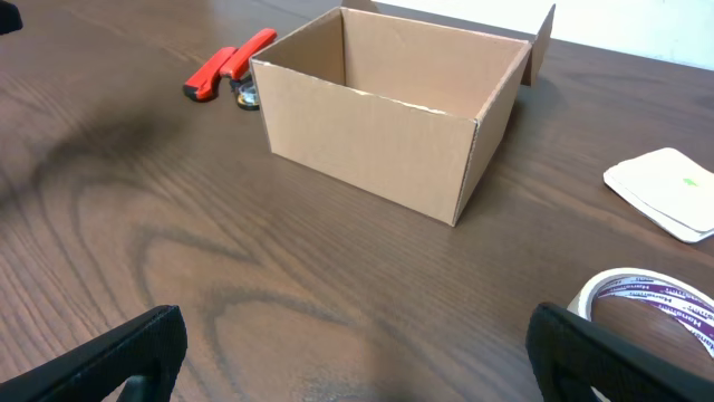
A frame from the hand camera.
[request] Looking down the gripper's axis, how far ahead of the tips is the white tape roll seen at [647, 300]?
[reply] 120 millimetres
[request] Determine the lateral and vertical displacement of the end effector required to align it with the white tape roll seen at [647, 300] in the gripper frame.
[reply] 196 millimetres to the right / 90 millimetres down
